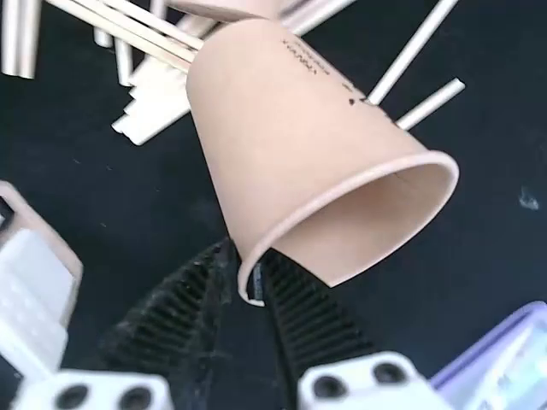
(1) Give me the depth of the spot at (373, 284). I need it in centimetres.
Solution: I'd say 31.6 cm.
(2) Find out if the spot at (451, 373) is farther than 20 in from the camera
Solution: nope
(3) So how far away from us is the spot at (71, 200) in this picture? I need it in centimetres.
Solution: 23.0 cm or so.
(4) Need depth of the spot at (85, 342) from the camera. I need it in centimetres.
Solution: Somewhere near 26.5 cm.
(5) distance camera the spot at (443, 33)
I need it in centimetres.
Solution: Roughly 25.7 cm.
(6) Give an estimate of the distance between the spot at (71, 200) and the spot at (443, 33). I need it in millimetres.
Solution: Just about 258 mm.
